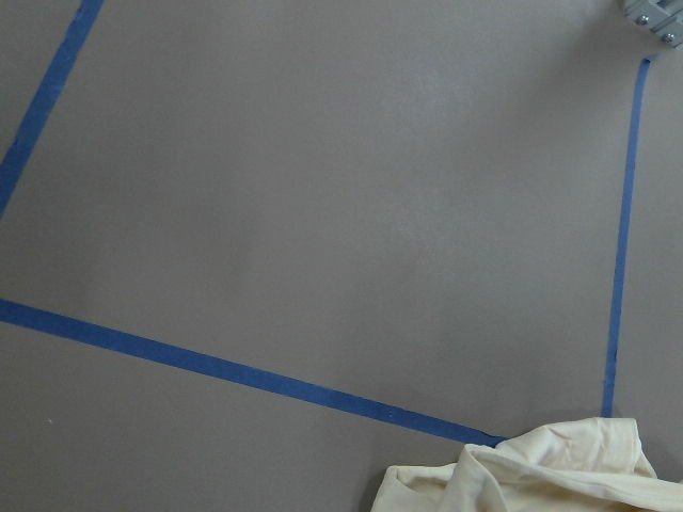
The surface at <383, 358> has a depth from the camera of 29.7 cm.
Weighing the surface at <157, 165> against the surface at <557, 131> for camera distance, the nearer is the surface at <157, 165>.
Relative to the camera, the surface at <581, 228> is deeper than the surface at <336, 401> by 9.2 cm.
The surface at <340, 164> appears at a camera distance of 31.1 cm.
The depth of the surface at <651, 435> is 36.5 cm.
